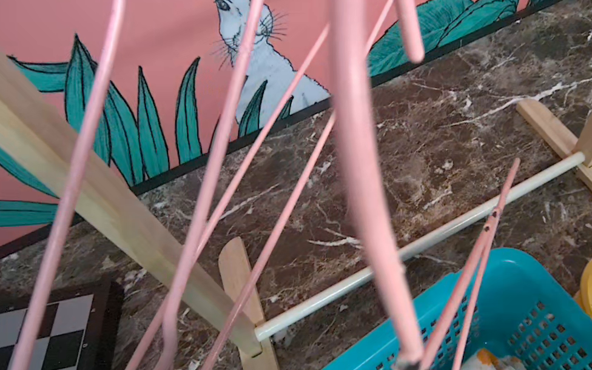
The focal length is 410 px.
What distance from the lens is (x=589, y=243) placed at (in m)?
0.386

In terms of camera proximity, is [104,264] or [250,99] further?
[250,99]

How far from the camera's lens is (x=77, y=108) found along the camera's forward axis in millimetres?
519

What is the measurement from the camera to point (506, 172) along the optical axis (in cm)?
45.6

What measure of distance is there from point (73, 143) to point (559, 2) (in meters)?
0.718

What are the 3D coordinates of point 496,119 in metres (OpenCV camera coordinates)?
(0.270, -0.083, 0.502)

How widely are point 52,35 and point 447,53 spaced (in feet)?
1.660

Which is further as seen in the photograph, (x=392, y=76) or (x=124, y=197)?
(x=392, y=76)

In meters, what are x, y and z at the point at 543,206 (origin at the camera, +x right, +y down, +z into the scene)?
(0.284, 0.024, 0.420)

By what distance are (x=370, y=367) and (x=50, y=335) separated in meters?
0.328

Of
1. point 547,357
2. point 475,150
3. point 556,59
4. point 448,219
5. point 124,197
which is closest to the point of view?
point 124,197

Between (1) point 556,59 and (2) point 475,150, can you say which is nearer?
(2) point 475,150

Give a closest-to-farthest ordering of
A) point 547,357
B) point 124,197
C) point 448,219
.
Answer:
1. point 124,197
2. point 547,357
3. point 448,219

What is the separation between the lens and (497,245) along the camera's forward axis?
0.411m

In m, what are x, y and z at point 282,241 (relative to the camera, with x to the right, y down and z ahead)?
(-0.010, 0.059, 0.488)

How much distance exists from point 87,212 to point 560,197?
0.447m

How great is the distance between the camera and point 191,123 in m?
0.581

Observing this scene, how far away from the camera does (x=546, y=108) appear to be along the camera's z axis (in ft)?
1.598

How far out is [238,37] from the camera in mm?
521

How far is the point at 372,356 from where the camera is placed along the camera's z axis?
29.4cm

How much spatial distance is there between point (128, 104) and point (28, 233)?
21.1 cm

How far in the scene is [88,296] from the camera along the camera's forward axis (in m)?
0.481

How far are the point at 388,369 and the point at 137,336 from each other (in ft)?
0.919
